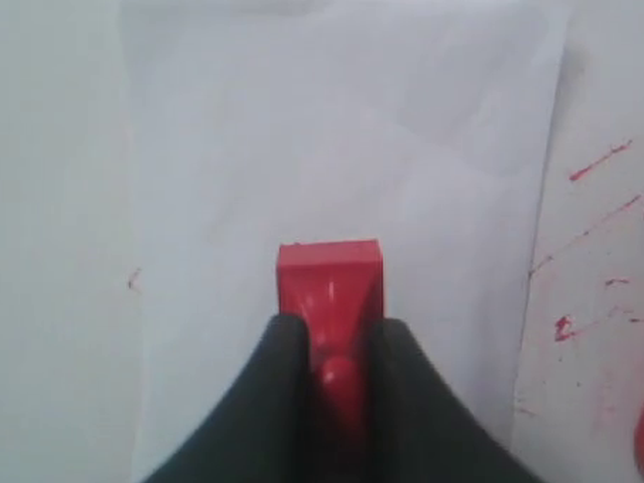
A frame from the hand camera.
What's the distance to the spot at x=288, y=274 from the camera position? ~0.123 m
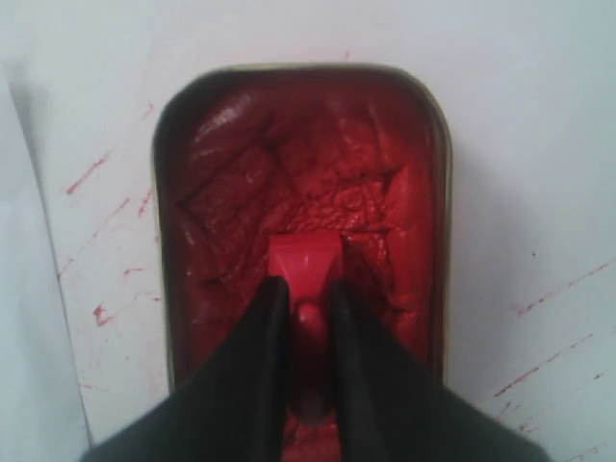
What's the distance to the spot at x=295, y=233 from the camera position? ~0.130 m
